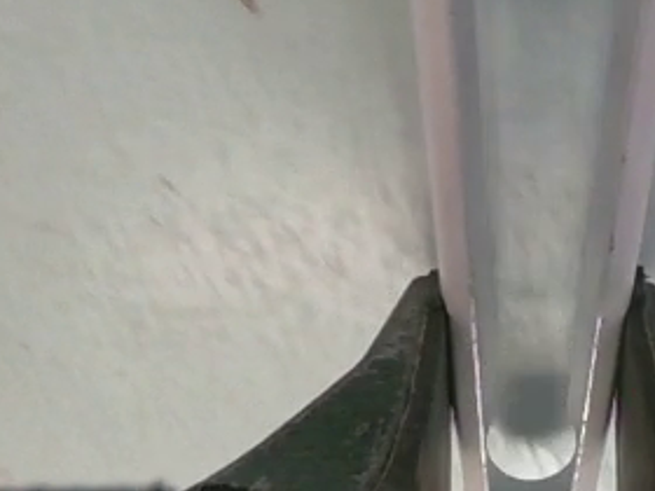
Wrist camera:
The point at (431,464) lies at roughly 9.3 centimetres from the camera.
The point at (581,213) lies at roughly 14.1 centimetres from the camera.
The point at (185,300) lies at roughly 16.9 centimetres from the camera.
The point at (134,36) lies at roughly 14.0 centimetres from the camera.
